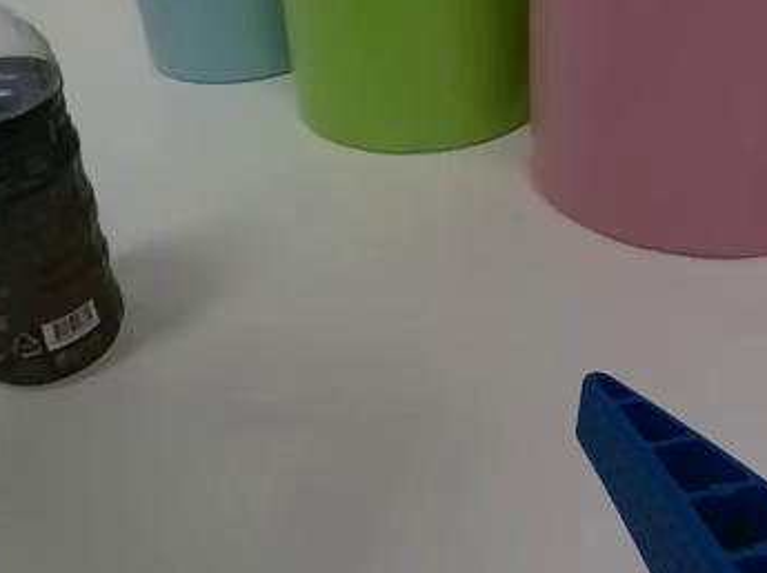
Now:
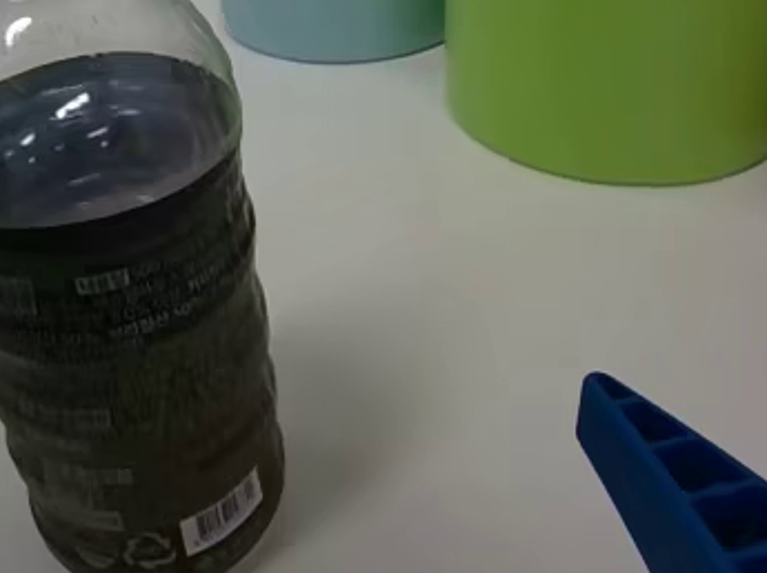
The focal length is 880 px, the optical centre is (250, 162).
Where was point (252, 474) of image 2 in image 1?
[89, 303]
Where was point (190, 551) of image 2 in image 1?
[50, 348]
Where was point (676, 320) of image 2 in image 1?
[405, 232]
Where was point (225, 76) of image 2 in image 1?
[51, 62]
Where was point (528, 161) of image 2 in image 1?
[341, 141]
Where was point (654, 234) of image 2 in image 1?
[412, 183]
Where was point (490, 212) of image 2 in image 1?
[306, 175]
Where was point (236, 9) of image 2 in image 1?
[154, 46]
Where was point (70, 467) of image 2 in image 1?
out of view
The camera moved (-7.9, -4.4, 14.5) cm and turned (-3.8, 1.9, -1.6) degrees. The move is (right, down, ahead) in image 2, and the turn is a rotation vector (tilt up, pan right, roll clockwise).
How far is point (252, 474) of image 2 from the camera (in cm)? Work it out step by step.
In image 1: (89, 303)
Lens distortion: small
Without the rotation = (89, 303) rotated by (3.8, -1.9, 1.6) degrees = (57, 239)
Disparity in y = 239 − 474 = -235 px
Pixels from centre = 239 − 162 = 77 px
Depth = (focal length × move down − pixels from centre × move ahead) ÷ disparity = (880 × (-4.4) − 77 × 14.5) ÷ (-235) = (-3872 − 1116.5) ÷ (-235) = -4988.5 ÷ (-235) = 21.2 cm
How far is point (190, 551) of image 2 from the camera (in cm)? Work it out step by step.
In image 1: (50, 348)
Lens distortion: small
Without the rotation = (50, 348) rotated by (3.8, -1.9, 1.6) degrees = (17, 283)
Disparity in y = 283 − 551 = -268 px
Pixels from centre = 283 − 162 = 121 px
Depth = (focal length × move down − pixels from centre × move ahead) ÷ disparity = (880 × (-4.4) − 121 × 14.5) ÷ (-268) = (-3872 − 1754.5) ÷ (-268) = -5626.5 ÷ (-268) = 21.0 cm
